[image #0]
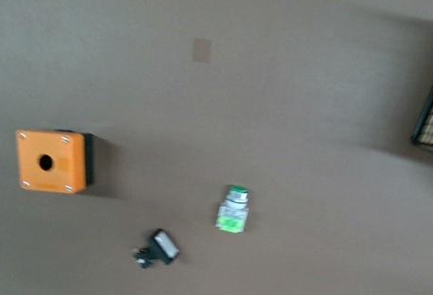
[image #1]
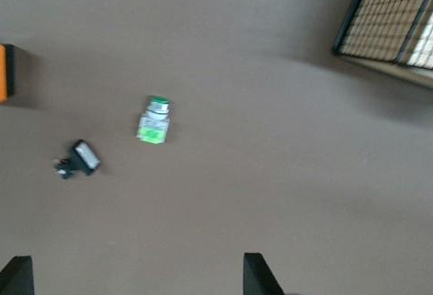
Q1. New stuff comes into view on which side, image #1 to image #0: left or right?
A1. left

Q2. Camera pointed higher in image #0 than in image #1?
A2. yes

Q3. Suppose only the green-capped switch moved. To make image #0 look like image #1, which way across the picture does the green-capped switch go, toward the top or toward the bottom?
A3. toward the top

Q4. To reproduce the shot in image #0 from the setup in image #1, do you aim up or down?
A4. up

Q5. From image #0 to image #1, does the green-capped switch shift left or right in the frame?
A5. left

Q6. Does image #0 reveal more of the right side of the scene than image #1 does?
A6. no

